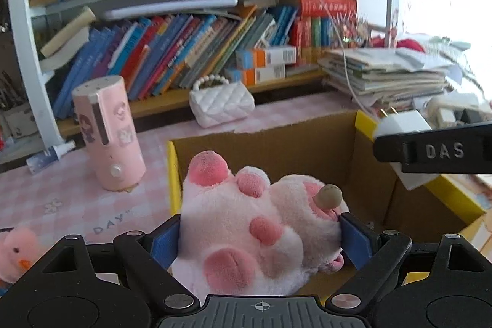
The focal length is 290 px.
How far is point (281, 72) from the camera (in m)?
0.697
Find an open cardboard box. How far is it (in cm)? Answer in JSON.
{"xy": [286, 145], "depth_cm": 33.5}
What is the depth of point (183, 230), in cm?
12.2
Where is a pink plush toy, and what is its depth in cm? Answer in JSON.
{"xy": [247, 222], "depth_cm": 12.0}
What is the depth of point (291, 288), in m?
0.118
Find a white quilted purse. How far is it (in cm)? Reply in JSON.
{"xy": [221, 103], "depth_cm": 55.9}
